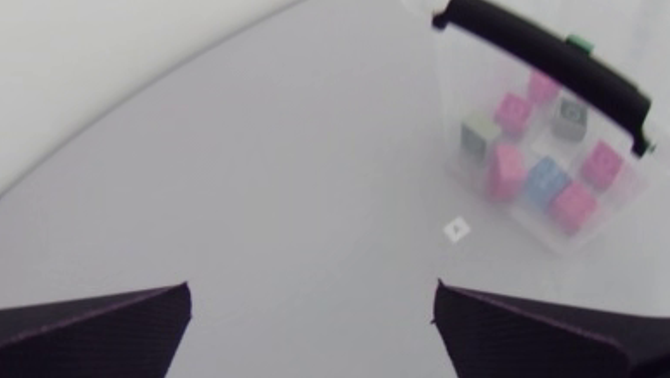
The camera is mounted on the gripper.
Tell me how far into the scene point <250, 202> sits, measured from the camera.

Approximately 34.3 cm.

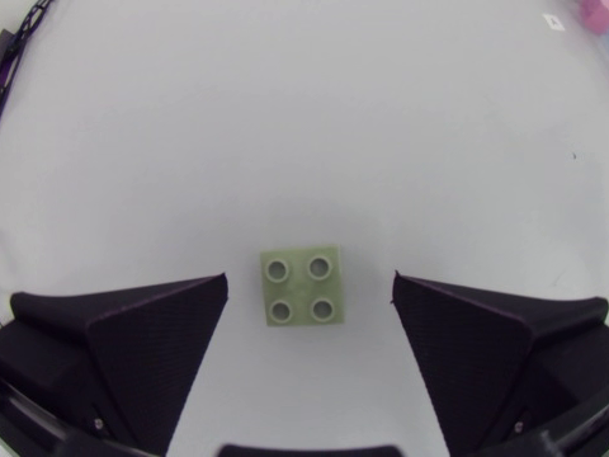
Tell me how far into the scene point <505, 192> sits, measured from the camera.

Approximately 11.3 cm.

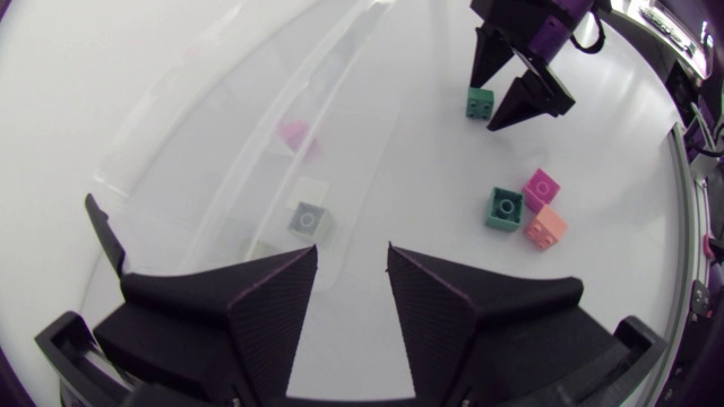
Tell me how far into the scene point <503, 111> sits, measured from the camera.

Approximately 21.1 cm.

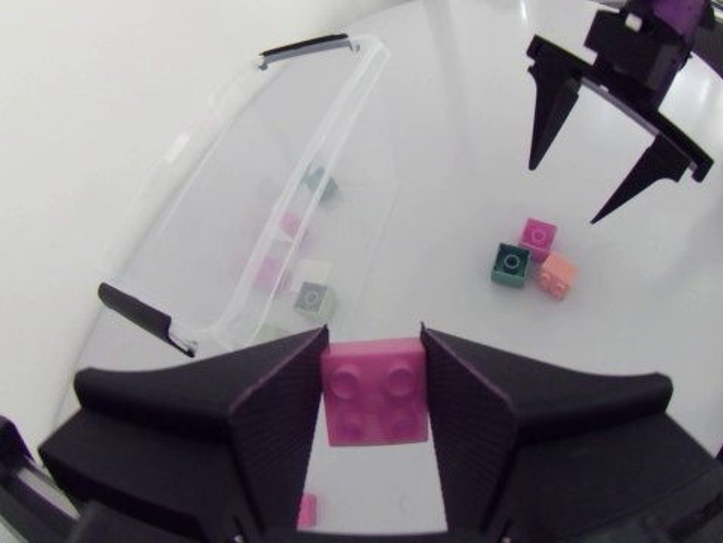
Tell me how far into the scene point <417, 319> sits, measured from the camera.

Approximately 30.8 cm.

